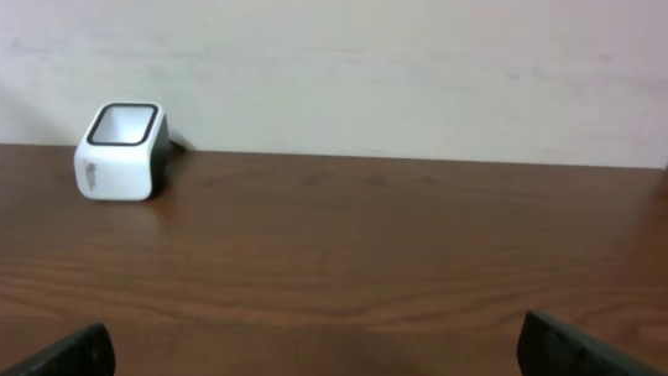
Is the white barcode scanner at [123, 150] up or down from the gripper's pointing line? The gripper should go down.
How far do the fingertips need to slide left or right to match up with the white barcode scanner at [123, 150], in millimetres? About 209 mm to the left.
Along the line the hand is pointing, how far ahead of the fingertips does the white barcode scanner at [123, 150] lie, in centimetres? That'd be 35.9 cm.
